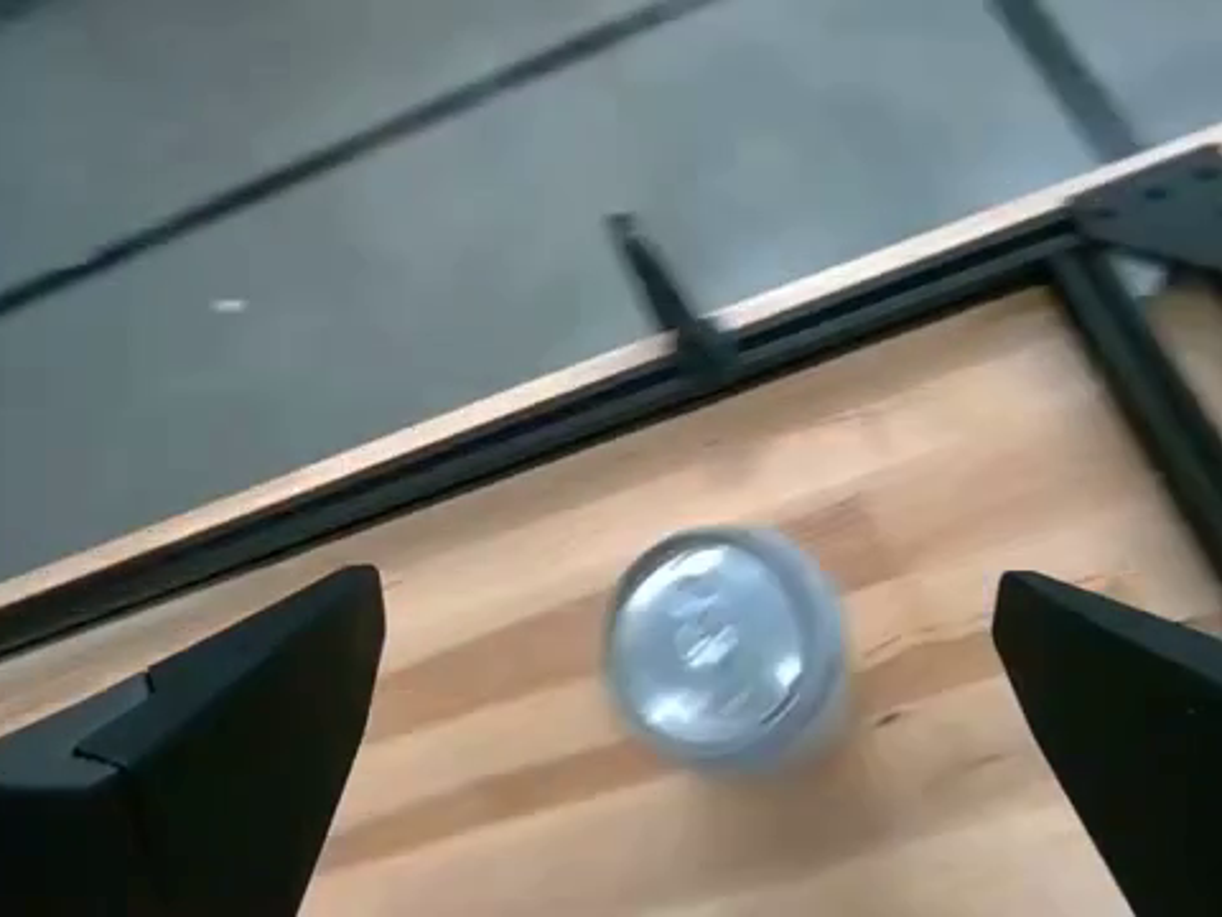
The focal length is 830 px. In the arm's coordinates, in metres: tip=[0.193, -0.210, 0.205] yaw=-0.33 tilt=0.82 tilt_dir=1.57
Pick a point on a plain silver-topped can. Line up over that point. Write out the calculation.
Plain silver-topped can: at (726, 658)
Spot straight below the gripper: (815, 690)
Offset right in the image: about -0.020 m
Offset up in the image: about 0.008 m
Image right, in the arm's axes = (cos(yaw), sin(yaw)) = (cos(-0.33), sin(-0.33)) = (0.946, -0.324)
Image up, in the arm's axes = (-sin(yaw), cos(yaw)) = (0.324, 0.946)
Move = offset right * image right + offset up * image up = -0.020 * (0.946, -0.324) + 0.008 * (0.324, 0.946) = (-0.016, 0.014) m
Goal = tip + move = (0.193, -0.210) + (-0.016, 0.014) = (0.177, -0.196) m
Distance to move = sqrt((-0.016)^2 + 0.014^2) = 0.021 m
Lined up to begin with (within 0.02 m)? 0.021 >= 0.02, so no
